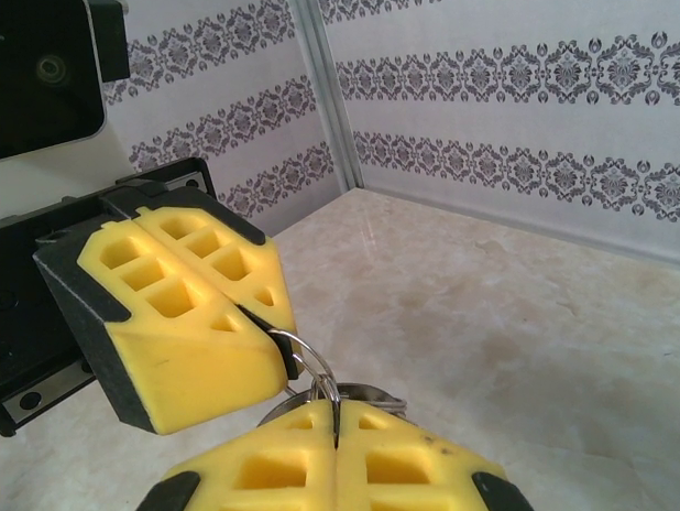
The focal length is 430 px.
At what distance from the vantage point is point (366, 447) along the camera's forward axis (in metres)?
0.070

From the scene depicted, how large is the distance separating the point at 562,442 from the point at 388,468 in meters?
0.356

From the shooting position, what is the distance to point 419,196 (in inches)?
32.25

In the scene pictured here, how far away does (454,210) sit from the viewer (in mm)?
751

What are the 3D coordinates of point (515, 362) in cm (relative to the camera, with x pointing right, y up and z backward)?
(17.7, -10.8, -43.5)

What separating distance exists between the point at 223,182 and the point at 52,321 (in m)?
0.676

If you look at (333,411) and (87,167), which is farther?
(87,167)

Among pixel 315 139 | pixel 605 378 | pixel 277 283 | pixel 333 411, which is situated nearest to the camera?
pixel 333 411

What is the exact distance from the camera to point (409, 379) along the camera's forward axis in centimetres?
45.4

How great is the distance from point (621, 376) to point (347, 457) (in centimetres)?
42.1

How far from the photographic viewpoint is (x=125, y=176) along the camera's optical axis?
0.161 metres

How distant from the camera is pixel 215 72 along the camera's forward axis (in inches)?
28.32

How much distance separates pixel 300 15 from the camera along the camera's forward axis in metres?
0.768

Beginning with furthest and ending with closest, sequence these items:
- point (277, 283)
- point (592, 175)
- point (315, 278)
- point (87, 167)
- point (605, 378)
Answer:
1. point (315, 278)
2. point (592, 175)
3. point (605, 378)
4. point (87, 167)
5. point (277, 283)

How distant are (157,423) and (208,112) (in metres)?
0.709

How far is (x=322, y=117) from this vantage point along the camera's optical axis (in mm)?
863

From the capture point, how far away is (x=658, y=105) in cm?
45.3

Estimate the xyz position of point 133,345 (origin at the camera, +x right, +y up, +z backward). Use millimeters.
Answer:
(-46, -20, -96)

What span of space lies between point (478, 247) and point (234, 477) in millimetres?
595

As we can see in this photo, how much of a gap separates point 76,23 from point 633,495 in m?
0.419

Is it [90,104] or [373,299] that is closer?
[90,104]

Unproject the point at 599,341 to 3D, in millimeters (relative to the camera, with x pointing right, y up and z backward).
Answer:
(258, -86, -428)
